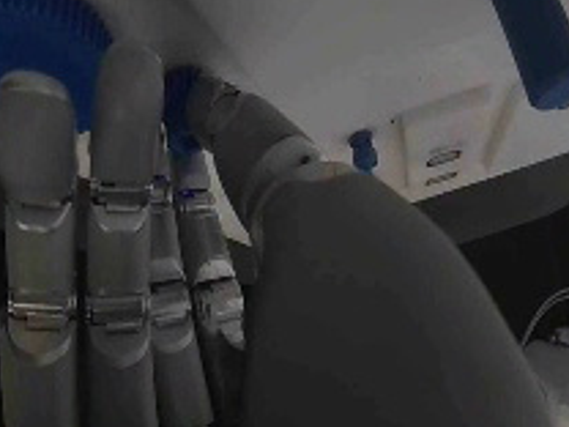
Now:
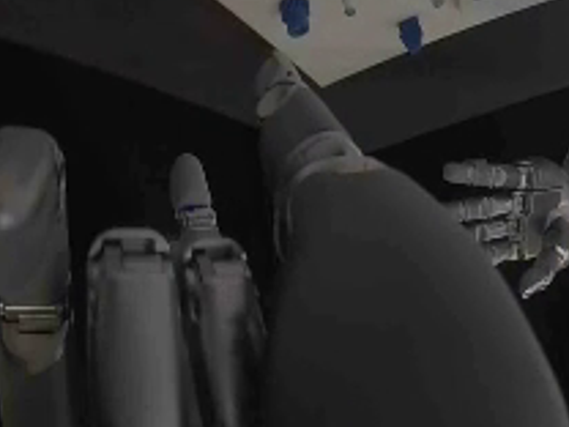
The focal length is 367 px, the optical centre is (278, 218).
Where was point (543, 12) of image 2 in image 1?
[501, 179]
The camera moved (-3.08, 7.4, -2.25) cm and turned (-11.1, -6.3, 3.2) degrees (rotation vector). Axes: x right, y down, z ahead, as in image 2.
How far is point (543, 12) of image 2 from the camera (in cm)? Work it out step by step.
Match in image 1: (501, 179)
Lens distortion: too large to triangulate
Depth ≈ 31.5 cm
